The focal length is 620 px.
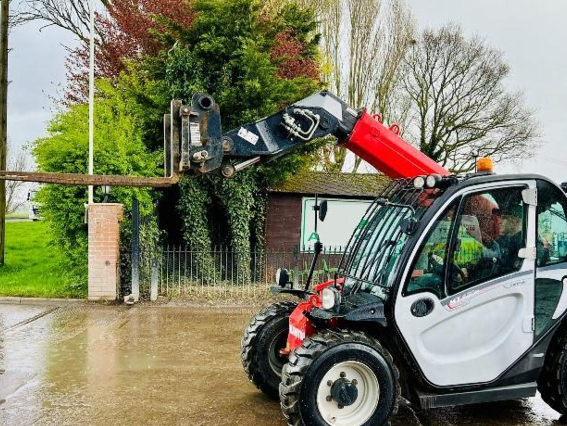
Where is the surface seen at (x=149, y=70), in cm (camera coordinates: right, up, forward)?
(-307, 327, 1450)

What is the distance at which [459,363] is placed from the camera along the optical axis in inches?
194

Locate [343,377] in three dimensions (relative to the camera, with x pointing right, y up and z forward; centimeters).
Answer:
(45, -124, 466)

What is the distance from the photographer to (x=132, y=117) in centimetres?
1396

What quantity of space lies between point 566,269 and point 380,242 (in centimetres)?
161

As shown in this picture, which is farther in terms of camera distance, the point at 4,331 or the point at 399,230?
the point at 4,331

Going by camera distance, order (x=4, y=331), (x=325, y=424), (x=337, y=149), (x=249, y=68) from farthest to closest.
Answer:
1. (x=337, y=149)
2. (x=249, y=68)
3. (x=4, y=331)
4. (x=325, y=424)

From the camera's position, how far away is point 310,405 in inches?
176

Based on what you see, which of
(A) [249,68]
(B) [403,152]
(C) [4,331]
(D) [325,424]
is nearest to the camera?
(D) [325,424]

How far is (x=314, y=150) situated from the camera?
15.4 metres

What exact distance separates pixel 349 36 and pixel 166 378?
965 inches

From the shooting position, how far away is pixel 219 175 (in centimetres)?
547

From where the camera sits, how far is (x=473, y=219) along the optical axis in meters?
5.09

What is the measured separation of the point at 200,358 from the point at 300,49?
39.0 feet

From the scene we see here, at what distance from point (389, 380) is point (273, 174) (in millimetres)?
10618

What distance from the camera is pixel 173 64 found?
1365 cm

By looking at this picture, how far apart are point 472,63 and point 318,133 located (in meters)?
26.1

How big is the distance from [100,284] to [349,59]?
19752mm

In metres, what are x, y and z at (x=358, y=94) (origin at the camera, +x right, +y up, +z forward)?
(3.48, 5.46, 28.76)

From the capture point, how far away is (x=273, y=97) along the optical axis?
13832mm

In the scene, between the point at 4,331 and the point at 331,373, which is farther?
the point at 4,331

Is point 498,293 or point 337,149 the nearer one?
point 498,293

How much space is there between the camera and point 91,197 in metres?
12.4
